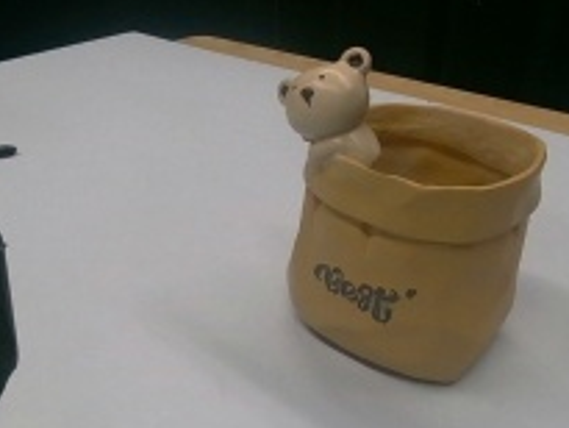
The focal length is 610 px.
Checking the point at (79, 118) against the point at (109, 287), the one with less depth is the point at (109, 287).
Seen from the camera, the point at (256, 257) lies at a depth of 287 mm.
The estimated depth of the point at (90, 382) from the camera is 214 mm.
For the point at (284, 15) versus the point at (470, 104), the deeper object is the point at (284, 15).
The point at (37, 326) is at a depth of 242 mm.
